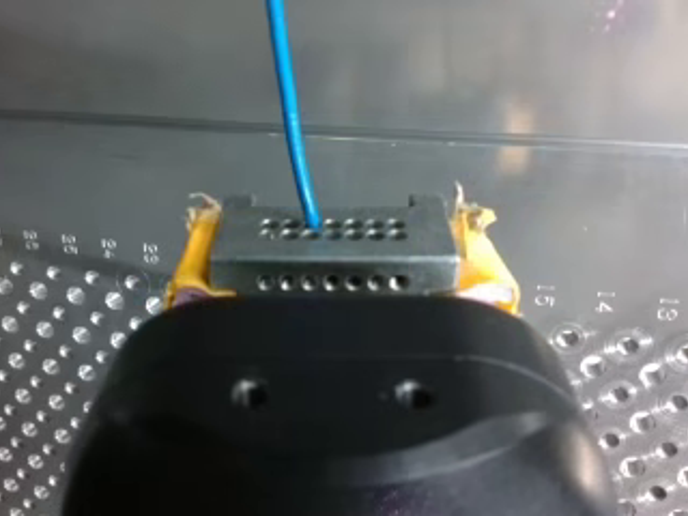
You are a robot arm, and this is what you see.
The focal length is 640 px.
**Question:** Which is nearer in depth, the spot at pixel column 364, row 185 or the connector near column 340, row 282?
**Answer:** The connector near column 340, row 282.

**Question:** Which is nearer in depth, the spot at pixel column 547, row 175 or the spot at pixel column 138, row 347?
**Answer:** The spot at pixel column 138, row 347.

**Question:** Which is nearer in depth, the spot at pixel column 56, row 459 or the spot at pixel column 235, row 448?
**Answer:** The spot at pixel column 235, row 448.

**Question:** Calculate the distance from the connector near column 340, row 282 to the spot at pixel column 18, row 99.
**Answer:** 21.3 cm.

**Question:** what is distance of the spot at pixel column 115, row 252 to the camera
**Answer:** 27.6 cm.

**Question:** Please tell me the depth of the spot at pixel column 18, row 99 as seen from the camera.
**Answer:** 26.3 cm.

